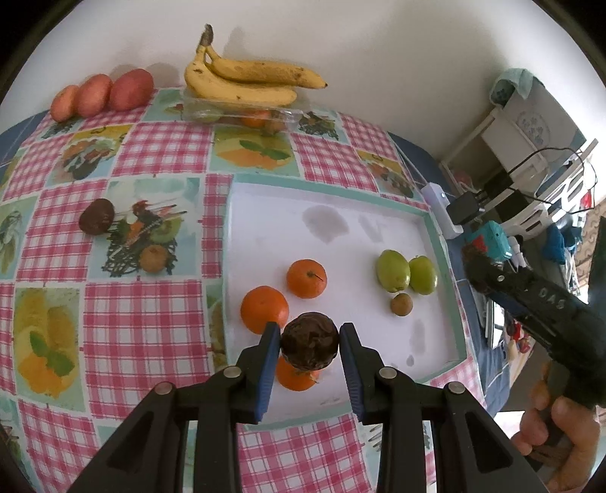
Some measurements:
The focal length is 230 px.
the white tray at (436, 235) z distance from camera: 32 centimeters
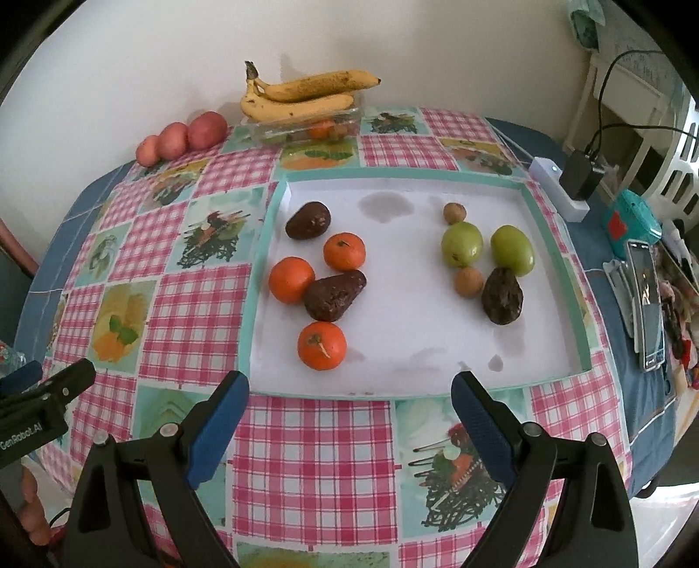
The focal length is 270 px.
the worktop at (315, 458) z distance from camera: 17 centimeters
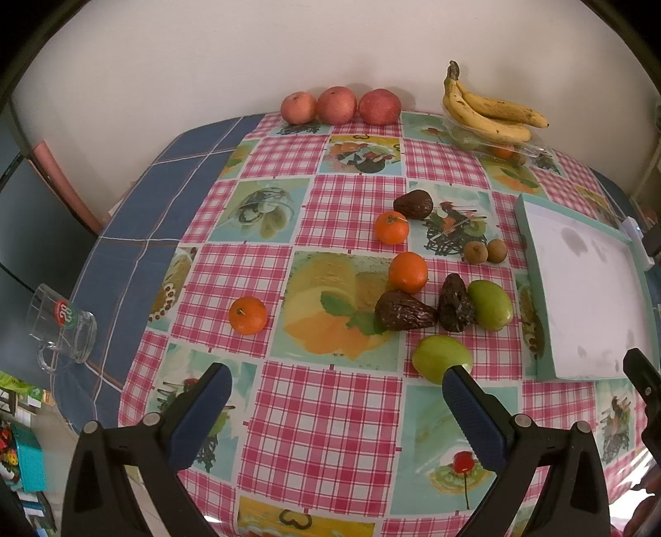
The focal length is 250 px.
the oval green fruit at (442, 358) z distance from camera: 17 centimeters
